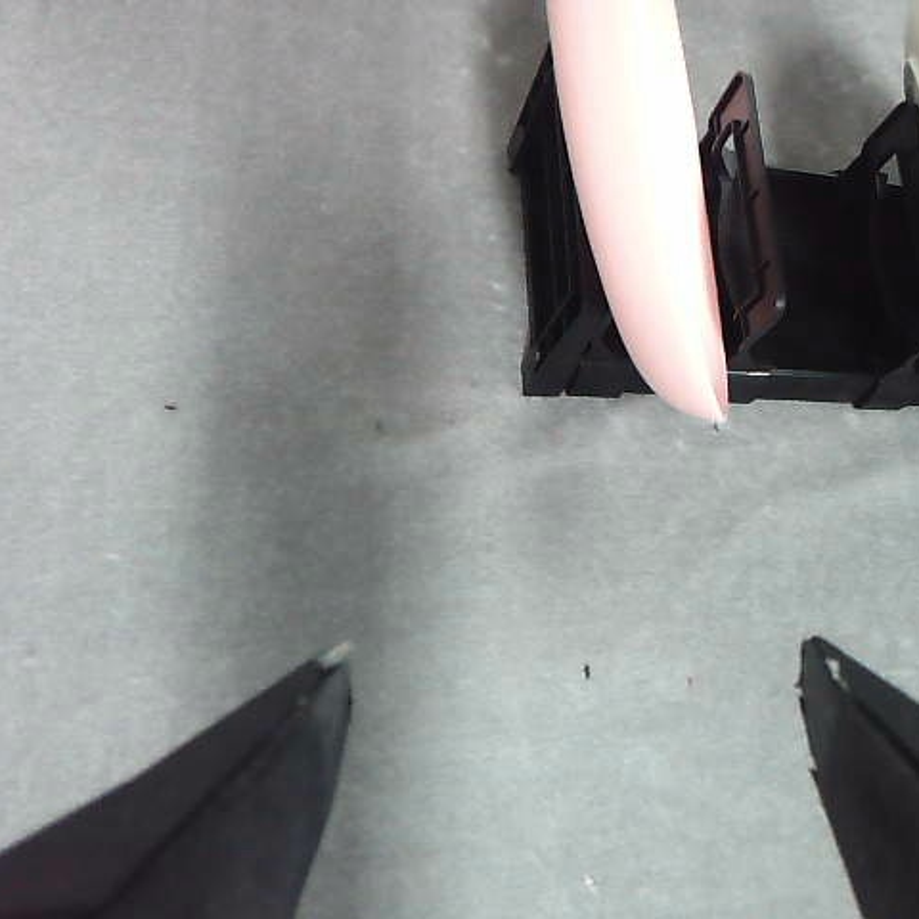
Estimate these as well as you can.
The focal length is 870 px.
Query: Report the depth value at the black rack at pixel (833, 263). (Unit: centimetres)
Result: about 41.4 cm
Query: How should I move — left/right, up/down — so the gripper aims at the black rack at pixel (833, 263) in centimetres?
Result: right 12.1 cm, then up 1.4 cm
